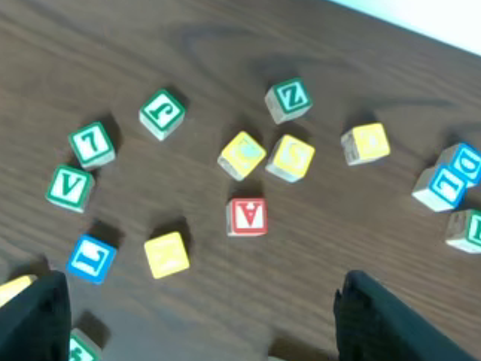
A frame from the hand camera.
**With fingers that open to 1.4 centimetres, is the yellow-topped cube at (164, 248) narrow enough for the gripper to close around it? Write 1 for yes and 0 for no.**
0

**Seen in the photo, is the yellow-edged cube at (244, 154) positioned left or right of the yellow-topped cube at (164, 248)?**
right

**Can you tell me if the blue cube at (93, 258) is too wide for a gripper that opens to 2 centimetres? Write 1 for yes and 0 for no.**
1

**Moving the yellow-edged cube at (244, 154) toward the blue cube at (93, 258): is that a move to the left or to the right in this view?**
left

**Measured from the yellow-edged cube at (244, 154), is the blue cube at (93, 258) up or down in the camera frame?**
down

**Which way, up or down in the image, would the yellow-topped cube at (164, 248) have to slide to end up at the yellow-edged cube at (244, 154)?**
up

